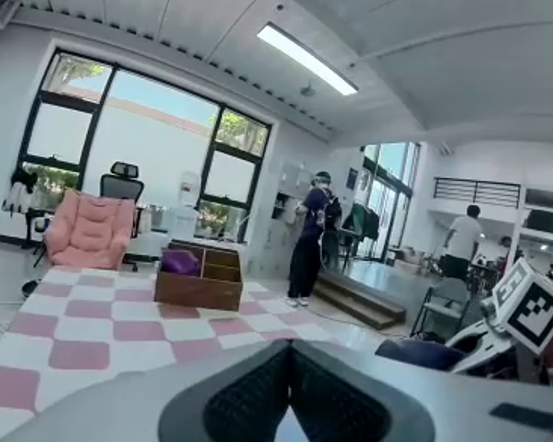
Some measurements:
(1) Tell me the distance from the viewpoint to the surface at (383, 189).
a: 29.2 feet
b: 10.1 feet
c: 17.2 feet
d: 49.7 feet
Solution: c
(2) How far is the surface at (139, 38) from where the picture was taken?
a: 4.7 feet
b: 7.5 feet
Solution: b
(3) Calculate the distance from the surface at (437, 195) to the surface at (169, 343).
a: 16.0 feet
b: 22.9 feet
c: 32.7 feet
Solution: b
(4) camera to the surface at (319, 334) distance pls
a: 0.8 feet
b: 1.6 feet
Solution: b
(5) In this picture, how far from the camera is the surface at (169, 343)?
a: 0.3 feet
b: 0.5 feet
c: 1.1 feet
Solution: c
